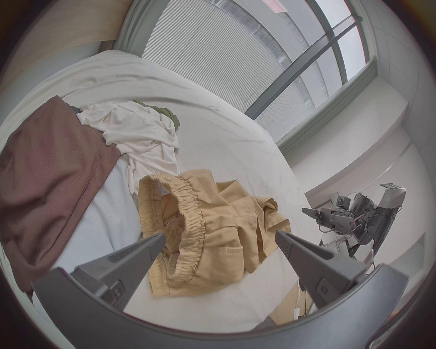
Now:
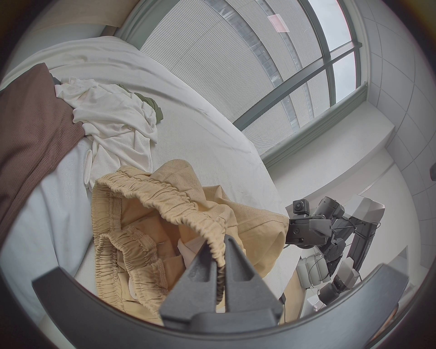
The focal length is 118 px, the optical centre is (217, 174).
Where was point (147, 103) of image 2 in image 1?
[164, 114]
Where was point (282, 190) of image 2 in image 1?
[301, 175]
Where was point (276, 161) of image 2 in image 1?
[294, 146]
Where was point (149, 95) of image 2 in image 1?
[163, 105]
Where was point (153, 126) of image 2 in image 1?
[174, 134]
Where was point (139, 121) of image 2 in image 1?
[162, 134]
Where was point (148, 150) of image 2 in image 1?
[173, 157]
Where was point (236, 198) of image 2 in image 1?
[254, 189]
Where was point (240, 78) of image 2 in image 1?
[245, 68]
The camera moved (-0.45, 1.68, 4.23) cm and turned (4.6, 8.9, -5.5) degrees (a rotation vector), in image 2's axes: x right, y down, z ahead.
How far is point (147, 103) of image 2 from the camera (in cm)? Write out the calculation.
In image 1: (164, 114)
Lens distortion: too large to triangulate
Depth ~ 25.4 cm
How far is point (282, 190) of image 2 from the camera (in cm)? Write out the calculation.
In image 1: (301, 175)
Lens distortion: too large to triangulate
Depth ~ 187.4 cm
